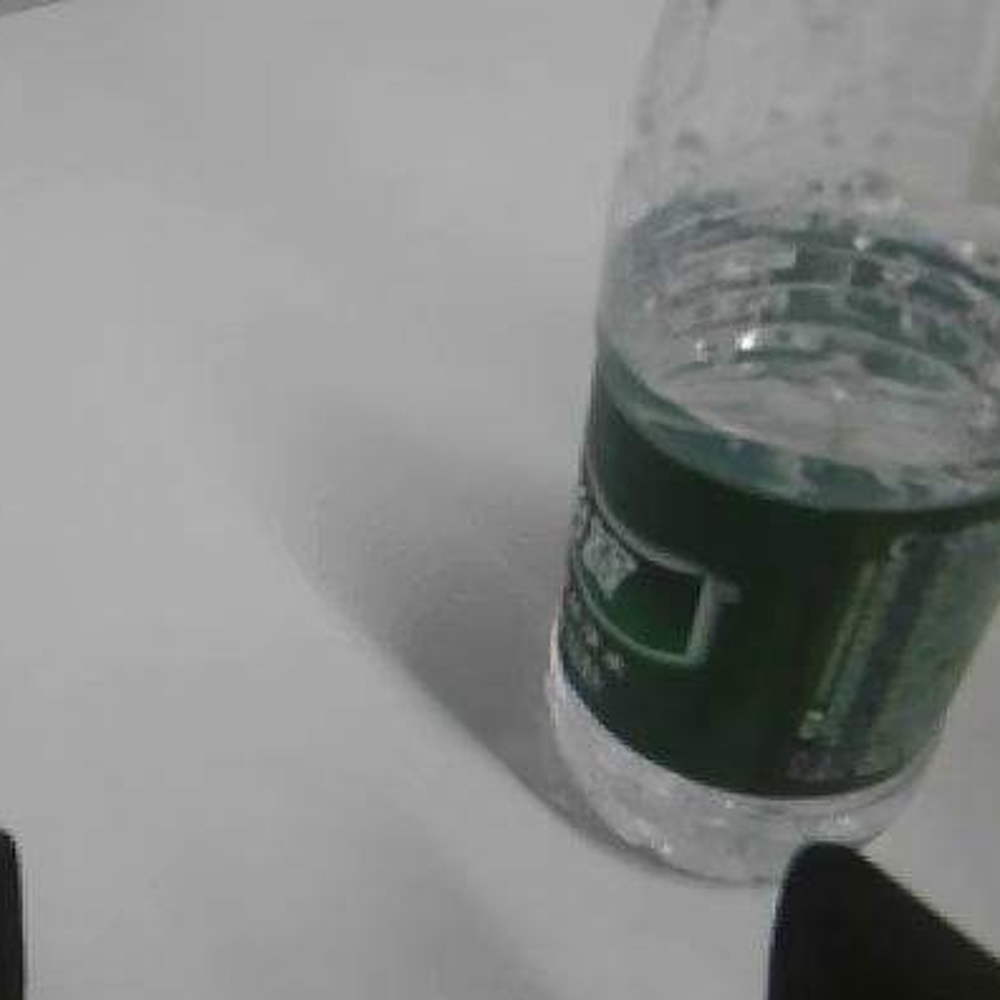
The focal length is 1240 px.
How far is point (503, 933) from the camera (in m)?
0.179
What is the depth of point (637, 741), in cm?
16.7
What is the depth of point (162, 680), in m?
0.213
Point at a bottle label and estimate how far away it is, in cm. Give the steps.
Pixel: (776, 645)
Edge pixels: (568, 563), (973, 648)
Span in pixels = sqrt((973 - 568)**2 + (648 - 563)**2) = 414 px
True span ~ 5.0 cm
Distance = focal length * true span / span in pixels = 1240 * 5.0 / 414 = 15.0 cm
